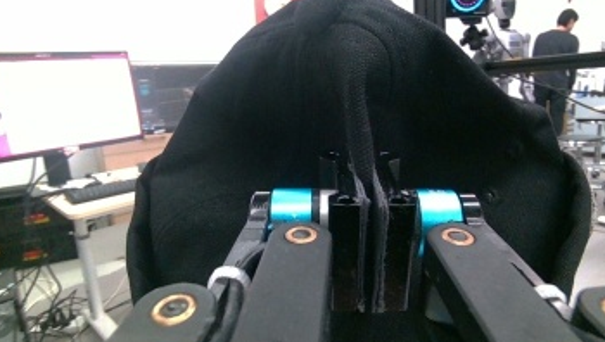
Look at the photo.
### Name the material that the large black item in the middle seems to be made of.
Woven fabric

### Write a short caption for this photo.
Gripper pinching black fabric in a lab

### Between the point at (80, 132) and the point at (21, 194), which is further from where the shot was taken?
the point at (21, 194)

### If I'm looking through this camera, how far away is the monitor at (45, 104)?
1.38m

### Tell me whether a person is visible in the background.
Yes, a person in dark clothing is standing at the upper right.

